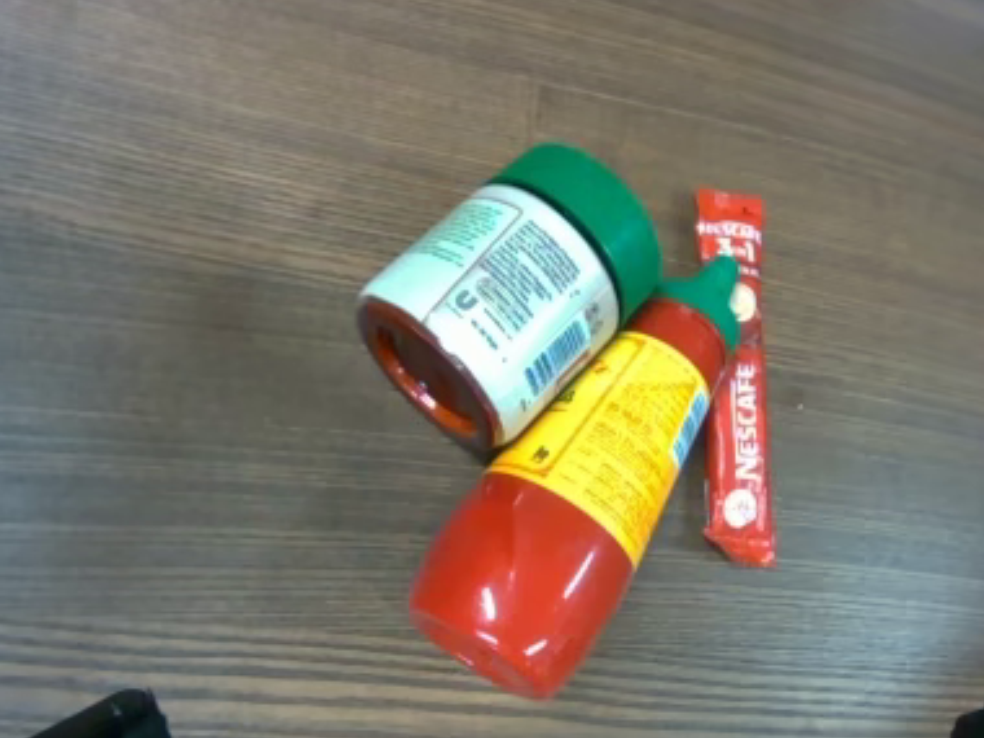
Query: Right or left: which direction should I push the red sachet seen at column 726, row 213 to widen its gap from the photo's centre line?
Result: right
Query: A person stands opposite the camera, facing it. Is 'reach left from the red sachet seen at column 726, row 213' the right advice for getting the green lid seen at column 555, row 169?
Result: no
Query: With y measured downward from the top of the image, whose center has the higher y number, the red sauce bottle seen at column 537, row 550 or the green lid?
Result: the red sauce bottle
